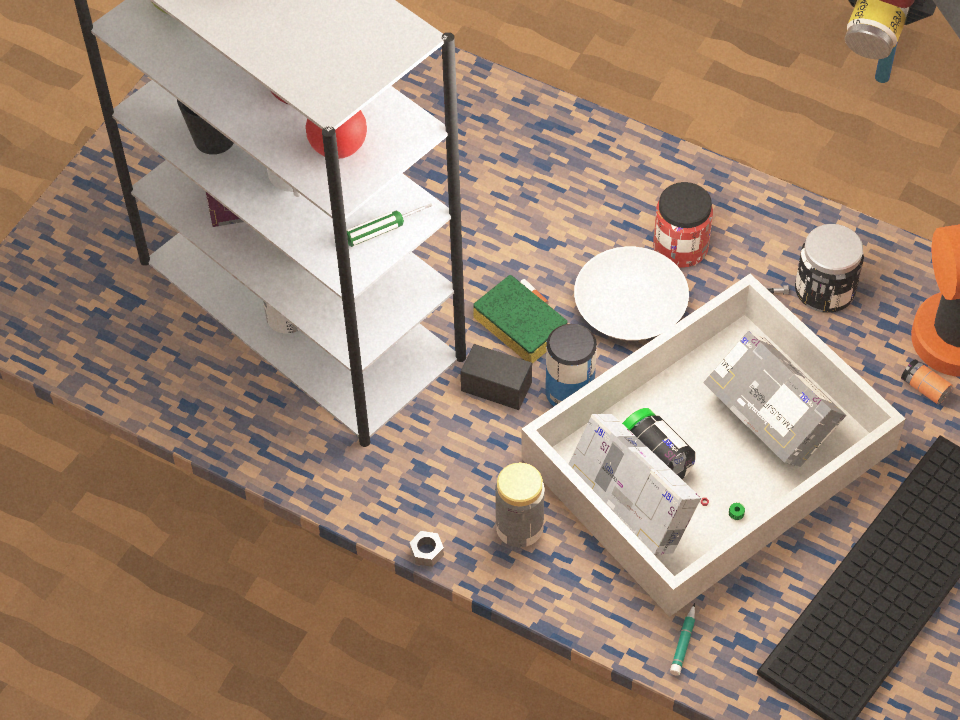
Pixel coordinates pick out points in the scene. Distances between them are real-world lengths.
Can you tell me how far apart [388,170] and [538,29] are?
1.721 m

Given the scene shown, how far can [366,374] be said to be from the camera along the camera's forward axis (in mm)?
2852

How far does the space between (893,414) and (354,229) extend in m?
0.748

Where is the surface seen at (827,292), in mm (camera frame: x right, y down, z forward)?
(476, -92, 2857)

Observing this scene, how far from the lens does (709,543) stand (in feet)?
8.860

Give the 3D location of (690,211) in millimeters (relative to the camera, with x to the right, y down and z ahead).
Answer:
(290, -204, 2873)

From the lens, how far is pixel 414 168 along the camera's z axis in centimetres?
305.8

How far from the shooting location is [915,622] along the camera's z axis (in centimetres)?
261.9

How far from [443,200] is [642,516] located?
63.9cm

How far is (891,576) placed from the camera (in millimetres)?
2654

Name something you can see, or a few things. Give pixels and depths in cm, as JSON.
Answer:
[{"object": "nut", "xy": [425, 540], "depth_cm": 270.0}, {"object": "jar", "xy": [874, 28], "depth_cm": 294.2}]

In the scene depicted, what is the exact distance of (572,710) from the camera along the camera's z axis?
129.31 inches

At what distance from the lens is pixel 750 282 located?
9.324 ft

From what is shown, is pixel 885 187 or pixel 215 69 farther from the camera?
pixel 885 187

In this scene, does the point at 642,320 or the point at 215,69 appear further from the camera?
the point at 642,320

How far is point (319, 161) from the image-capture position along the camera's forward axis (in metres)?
2.444

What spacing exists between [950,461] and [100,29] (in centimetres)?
122.7

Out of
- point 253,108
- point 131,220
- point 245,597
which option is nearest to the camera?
point 253,108
